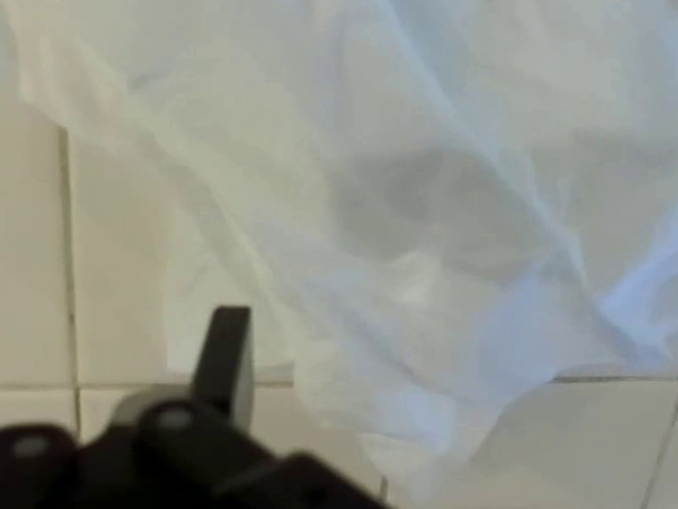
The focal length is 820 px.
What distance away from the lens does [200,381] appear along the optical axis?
12.8cm

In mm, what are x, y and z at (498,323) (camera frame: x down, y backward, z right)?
(18, -215, 42)

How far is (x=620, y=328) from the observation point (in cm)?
21.2

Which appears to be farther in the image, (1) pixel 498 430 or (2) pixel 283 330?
(1) pixel 498 430

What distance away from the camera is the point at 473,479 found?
0.319 meters

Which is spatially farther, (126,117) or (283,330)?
(283,330)

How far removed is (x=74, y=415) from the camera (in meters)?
0.279

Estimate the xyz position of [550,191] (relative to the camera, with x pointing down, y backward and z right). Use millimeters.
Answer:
(-15, -196, 50)

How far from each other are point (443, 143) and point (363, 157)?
0.019 metres

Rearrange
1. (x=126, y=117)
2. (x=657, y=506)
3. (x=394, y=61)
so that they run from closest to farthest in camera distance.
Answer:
(x=394, y=61) < (x=126, y=117) < (x=657, y=506)

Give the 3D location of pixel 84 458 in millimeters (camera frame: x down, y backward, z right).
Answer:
(28, -113, -35)

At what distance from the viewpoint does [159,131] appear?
0.202 metres

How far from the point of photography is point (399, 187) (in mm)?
196

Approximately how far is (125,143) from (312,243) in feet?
0.177

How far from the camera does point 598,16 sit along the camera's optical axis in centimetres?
19.6

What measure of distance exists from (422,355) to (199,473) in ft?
0.436

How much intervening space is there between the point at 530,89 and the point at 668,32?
0.036 metres

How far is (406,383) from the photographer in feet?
0.781

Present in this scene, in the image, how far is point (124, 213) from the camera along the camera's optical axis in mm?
249

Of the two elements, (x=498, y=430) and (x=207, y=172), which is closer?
(x=207, y=172)

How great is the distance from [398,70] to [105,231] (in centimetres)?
11.6

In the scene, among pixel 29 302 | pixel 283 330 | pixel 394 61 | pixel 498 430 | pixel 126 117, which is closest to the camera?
pixel 394 61

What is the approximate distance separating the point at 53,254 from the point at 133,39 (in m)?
0.088
